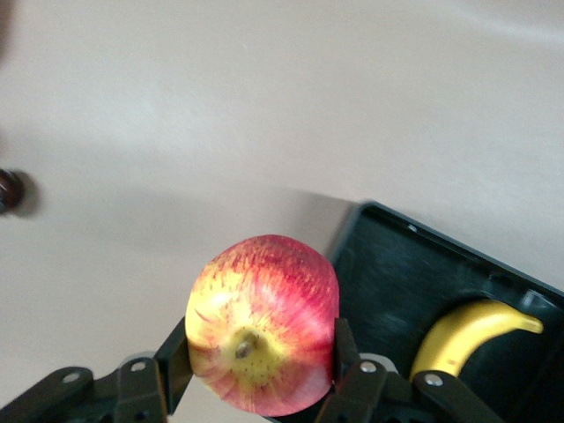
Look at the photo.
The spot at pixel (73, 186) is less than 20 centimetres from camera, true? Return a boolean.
false

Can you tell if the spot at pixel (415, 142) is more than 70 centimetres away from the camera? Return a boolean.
false

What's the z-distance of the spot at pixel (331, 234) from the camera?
41.3 centimetres

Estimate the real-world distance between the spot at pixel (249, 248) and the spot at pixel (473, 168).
34.6 centimetres

